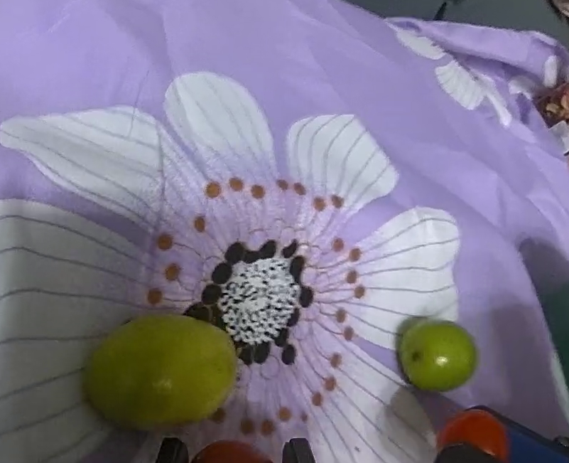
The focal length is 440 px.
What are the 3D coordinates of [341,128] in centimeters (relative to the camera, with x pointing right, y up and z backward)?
(3.2, 5.8, -24.0)

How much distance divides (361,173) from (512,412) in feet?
0.494

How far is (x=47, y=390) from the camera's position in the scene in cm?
9.8

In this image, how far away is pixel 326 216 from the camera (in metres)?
0.180

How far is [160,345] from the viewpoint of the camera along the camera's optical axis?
0.113 meters

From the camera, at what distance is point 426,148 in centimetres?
31.6

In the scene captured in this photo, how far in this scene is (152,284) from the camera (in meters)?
0.140

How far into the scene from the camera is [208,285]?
0.502ft

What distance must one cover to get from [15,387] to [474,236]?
233 mm

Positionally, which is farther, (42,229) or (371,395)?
(371,395)

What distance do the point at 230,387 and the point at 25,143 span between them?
10.5 centimetres

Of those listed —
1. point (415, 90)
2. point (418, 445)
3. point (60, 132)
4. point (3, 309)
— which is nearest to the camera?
point (3, 309)

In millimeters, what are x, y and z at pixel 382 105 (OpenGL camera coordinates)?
(74, 97, -317)

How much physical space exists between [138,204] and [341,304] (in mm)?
93

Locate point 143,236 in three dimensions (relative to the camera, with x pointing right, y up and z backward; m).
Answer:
(-0.046, -0.001, -0.139)

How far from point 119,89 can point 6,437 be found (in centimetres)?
14.9

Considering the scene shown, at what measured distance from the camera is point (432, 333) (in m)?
0.184

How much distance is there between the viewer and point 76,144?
0.463 feet

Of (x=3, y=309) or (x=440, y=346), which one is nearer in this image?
(x=3, y=309)

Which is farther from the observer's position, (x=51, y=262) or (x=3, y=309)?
(x=51, y=262)

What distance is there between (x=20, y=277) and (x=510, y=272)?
0.252m

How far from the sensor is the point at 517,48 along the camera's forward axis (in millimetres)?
525

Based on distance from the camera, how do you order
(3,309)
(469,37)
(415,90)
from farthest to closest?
(469,37) → (415,90) → (3,309)
